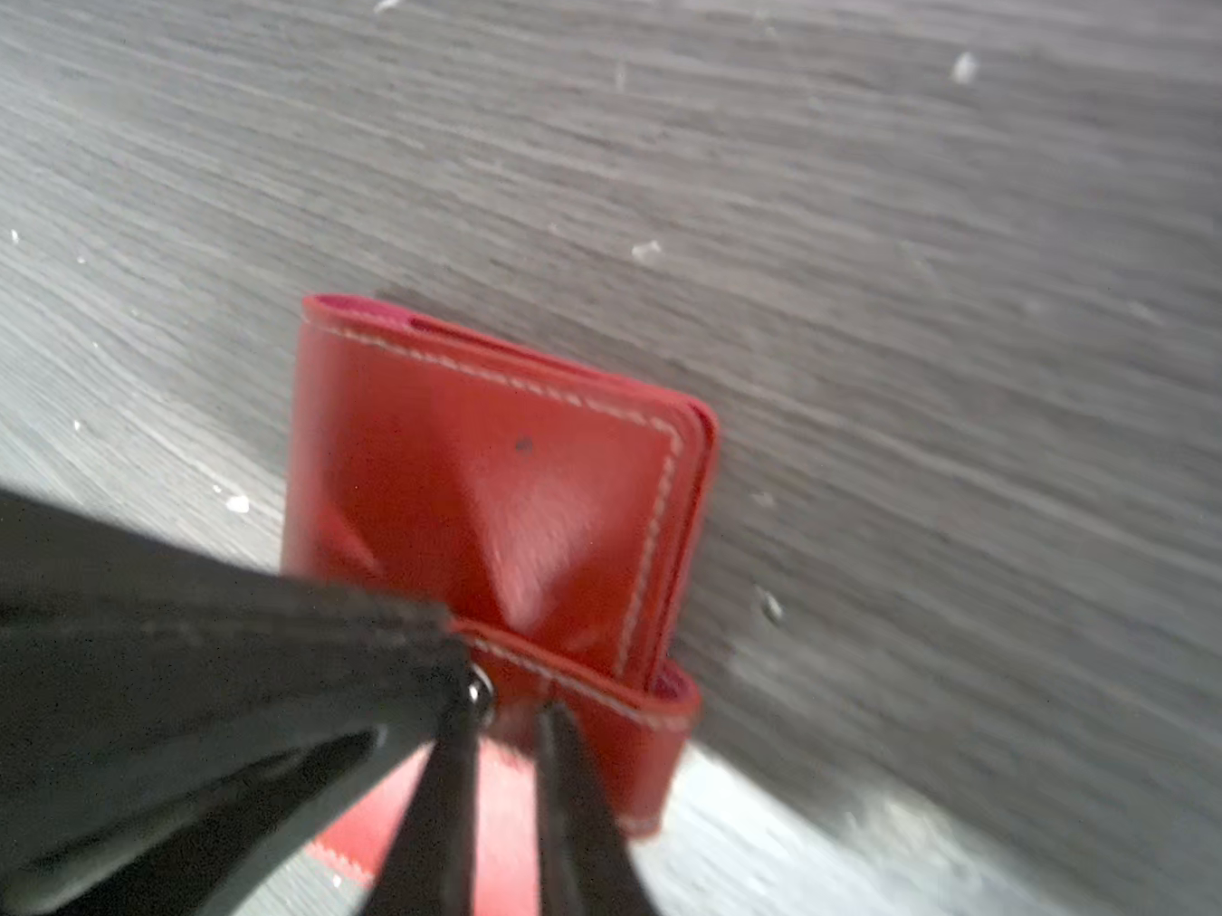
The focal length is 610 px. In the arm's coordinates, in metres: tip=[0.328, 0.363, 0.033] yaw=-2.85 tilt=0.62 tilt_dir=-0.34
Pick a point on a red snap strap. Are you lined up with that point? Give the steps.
Red snap strap: at (618, 709)
Going straight down, the gripper lands at: (525, 728)
Offset right in the image ≈ 0.015 m
Offset up in the image ≈ 0.009 m
Image right, in the arm's axes = (cos(yaw), sin(yaw)) = (cos(-2.85), sin(-2.85)) = (-0.958, -0.287)
Image up, in the arm's axes = (-sin(yaw), cos(yaw)) = (0.287, -0.958)
Move = offset right × image right + offset up × image up = 0.015 × (-0.958, -0.287) + 0.009 × (0.287, -0.958) = (-0.012, -0.013) m
Goal = tip + move = (0.328, 0.363) + (-0.012, -0.013) = (0.316, 0.350) m
Length of the move = √((-0.012)² + (-0.013)²) = 0.018 m
Lined up (within 0.02 m)? 0.018 < 0.02, so yes
